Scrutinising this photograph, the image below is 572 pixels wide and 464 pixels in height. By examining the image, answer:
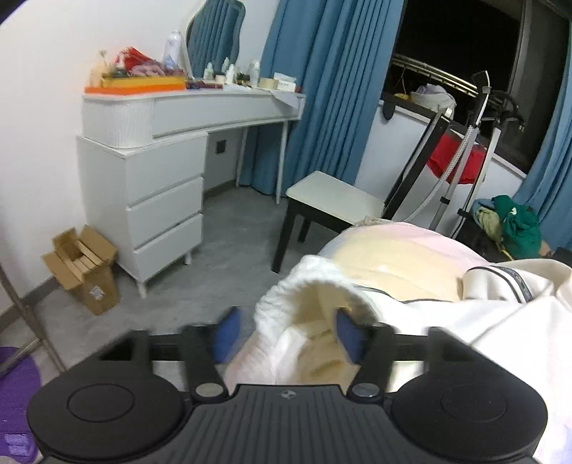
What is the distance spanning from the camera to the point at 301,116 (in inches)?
65.19

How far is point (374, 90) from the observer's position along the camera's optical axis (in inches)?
55.28

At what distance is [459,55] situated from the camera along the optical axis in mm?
1232

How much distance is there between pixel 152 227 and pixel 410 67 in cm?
220.8

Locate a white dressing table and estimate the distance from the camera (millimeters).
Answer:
[143, 178], 757 millimeters

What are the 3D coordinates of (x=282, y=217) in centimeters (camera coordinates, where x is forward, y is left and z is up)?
(177.7, 5.2, 21.2)

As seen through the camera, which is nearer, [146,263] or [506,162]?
[146,263]

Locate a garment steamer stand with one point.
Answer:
(461, 163)

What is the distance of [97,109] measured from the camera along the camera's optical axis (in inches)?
24.97

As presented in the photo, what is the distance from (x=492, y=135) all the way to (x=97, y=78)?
158.1 centimetres

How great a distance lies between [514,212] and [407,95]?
138.4 centimetres

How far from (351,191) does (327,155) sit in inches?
21.36

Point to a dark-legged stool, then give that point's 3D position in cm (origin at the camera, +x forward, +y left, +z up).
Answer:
(333, 200), at (115.7, -18.6, 21.5)

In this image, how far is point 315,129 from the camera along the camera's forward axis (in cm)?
164.5

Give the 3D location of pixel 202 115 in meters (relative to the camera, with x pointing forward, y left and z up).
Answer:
(0.858, 0.319, 0.490)

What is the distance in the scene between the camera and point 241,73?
4.076ft

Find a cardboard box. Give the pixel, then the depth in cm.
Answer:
(86, 271), 75.1 cm

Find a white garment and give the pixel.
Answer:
(465, 339)

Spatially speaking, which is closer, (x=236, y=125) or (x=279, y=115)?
(x=236, y=125)

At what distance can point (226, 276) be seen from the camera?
126.3cm

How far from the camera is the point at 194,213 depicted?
1095 millimetres
